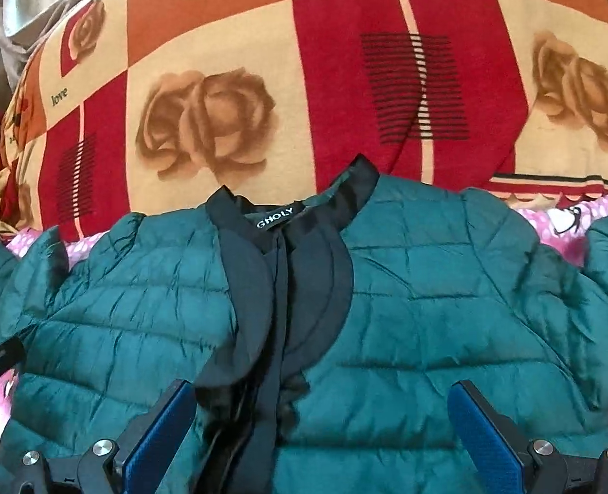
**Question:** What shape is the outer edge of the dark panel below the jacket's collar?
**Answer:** Curved, like a rounded bib

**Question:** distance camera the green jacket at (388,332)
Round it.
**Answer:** about 17 cm

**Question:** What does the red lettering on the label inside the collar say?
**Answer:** The lettering is white rather than red, and it appears to read "GHOLY".

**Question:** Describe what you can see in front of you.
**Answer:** A quilted teal-green jacket with black trim is spread out in front of my two gripper fingers. Behind it is a red, orange and cream fabric printed with brown roses, and bits of pink patterned cloth show around the jacket.

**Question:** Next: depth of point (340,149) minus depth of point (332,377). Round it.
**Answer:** about 16 cm

